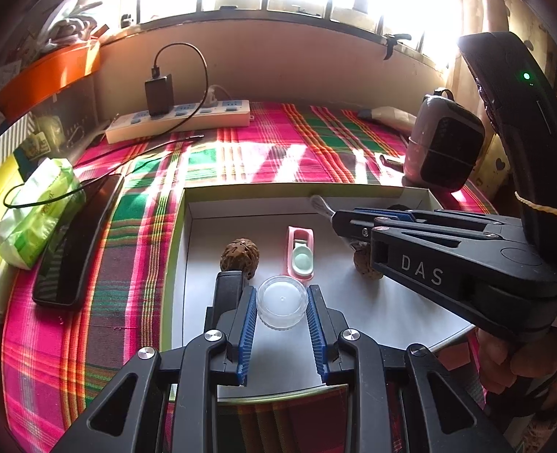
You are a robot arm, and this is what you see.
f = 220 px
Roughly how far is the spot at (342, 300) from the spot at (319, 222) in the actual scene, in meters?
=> 0.074 meters.
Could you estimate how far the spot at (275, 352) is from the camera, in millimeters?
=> 122 millimeters.
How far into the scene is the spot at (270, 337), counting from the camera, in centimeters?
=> 12.8 centimeters.
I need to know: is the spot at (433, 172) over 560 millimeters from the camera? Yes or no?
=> No.
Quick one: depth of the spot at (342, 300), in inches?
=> 5.9 inches.
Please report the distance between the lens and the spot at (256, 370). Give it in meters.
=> 0.113 meters.
